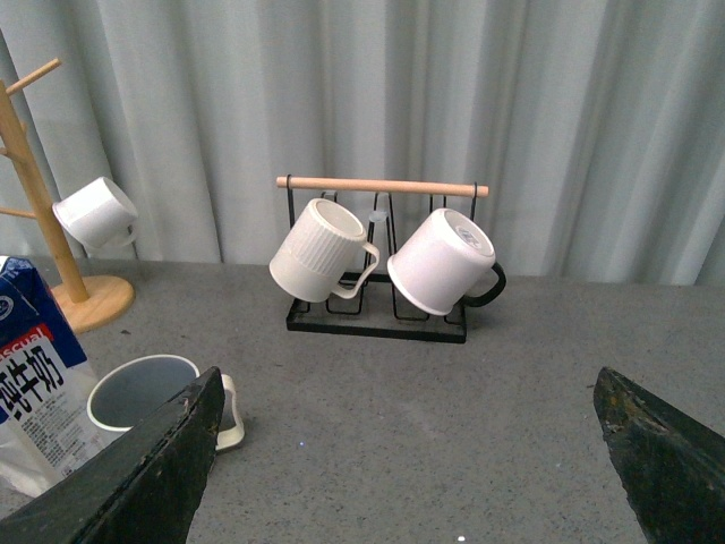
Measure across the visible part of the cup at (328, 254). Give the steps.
Physical size ≈ 11.4 cm
Edges: (299, 298), (354, 216)
Size in pixels = sqrt((354 - 299)^2 + (298 - 216)^2) = 99 px
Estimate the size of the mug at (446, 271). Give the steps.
Physical size ≈ 10.8 cm
Edges: (414, 304), (484, 234)
Size in pixels = sqrt((484 - 414)^2 + (304 - 234)^2) = 99 px
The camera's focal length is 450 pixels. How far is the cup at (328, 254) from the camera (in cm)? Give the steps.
Depth = focal length * physical size / size in pixels = 450 * 11.4 / 99 = 51.8 cm
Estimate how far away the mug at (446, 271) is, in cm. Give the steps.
Depth = focal length * physical size / size in pixels = 450 * 10.8 / 99 = 49.1 cm
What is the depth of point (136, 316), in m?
0.597
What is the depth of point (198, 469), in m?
0.087
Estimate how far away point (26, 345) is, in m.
0.298
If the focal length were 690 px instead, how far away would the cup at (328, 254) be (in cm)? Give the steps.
Depth = focal length * physical size / size in pixels = 690 * 11.4 / 99 = 79.5 cm
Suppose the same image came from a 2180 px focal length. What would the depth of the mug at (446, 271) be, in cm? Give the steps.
Depth = focal length * physical size / size in pixels = 2180 * 10.8 / 99 = 237.8 cm
